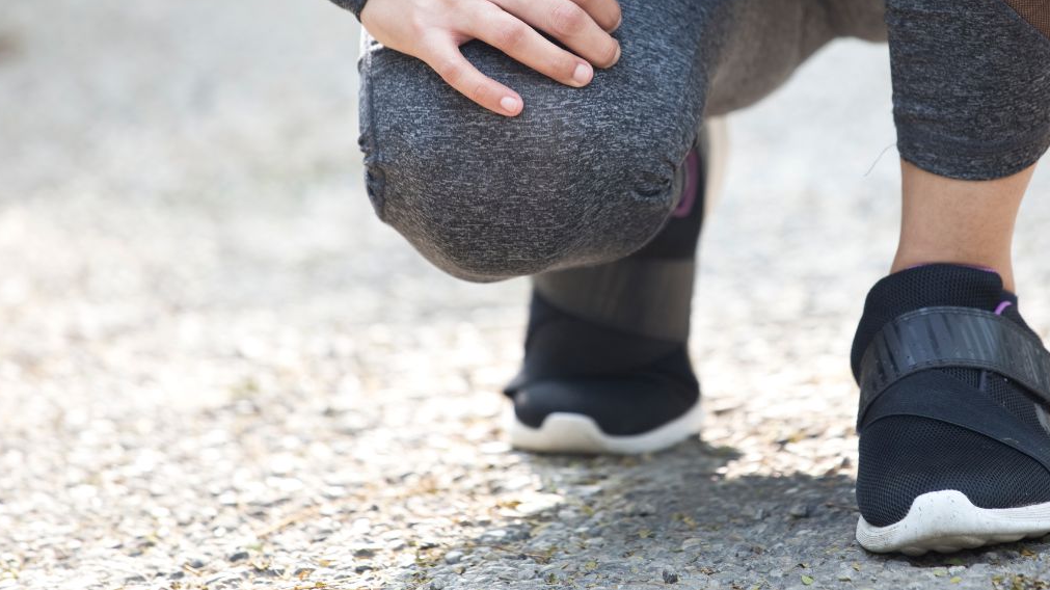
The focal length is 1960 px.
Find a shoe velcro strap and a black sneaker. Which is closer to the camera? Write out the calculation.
Shoe velcro strap: at (959, 350), depth ≈ 89.9 cm
Black sneaker: at (616, 343), depth ≈ 113.5 cm
Compare the depths: 89.9 < 113.5
Closer: shoe velcro strap
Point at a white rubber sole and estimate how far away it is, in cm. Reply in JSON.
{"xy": [968, 524], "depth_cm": 86.0}
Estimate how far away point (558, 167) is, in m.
0.91
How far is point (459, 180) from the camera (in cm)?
90.9
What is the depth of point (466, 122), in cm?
90.5
